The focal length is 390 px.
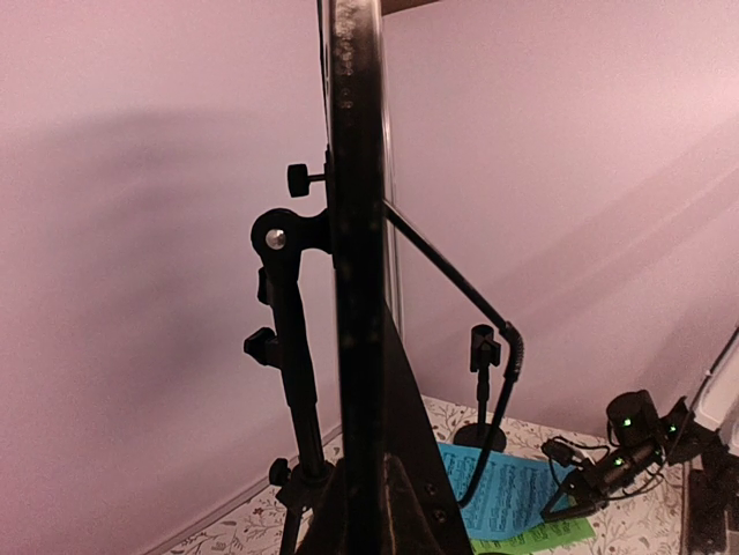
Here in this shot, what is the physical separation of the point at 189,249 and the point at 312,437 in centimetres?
37.8

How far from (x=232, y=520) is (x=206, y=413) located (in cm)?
20.1

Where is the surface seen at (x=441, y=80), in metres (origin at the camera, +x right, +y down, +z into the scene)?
(0.164, -0.416, 0.776)

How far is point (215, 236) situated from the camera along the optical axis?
57.4 centimetres

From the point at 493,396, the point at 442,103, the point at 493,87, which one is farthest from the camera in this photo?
the point at 493,396

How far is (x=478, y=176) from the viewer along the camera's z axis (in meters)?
0.782

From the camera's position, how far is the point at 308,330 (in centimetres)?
76.5

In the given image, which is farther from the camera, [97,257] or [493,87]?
[493,87]

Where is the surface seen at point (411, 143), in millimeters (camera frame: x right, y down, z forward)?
(103, -291, 858)

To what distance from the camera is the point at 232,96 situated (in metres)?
0.559

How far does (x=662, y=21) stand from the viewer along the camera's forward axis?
47.4 cm

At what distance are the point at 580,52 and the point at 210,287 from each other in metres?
0.779

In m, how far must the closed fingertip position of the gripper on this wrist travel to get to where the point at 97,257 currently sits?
0.485

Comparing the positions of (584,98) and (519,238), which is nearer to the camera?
(584,98)

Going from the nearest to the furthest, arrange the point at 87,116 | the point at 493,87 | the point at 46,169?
the point at 46,169 < the point at 87,116 < the point at 493,87

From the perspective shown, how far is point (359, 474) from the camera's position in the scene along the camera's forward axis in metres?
0.060

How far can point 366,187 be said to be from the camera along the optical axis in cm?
5.1

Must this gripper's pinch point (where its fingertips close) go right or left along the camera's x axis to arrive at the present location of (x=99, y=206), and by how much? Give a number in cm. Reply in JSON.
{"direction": "left", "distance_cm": 34.1}

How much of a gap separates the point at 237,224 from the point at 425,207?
0.442m

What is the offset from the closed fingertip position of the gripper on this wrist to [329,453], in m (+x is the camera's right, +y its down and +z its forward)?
(-0.075, 0.319, 0.653)

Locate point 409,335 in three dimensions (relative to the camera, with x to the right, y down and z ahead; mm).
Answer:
(109, 160, 983)

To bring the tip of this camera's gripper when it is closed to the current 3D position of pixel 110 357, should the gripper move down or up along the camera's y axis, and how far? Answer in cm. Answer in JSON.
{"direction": "down", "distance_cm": 6.4}

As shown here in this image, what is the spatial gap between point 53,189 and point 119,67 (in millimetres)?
183

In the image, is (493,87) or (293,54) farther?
(493,87)

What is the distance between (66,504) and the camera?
1.243 ft

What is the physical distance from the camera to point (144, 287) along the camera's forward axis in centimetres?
48.7

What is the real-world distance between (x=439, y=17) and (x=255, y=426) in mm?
919
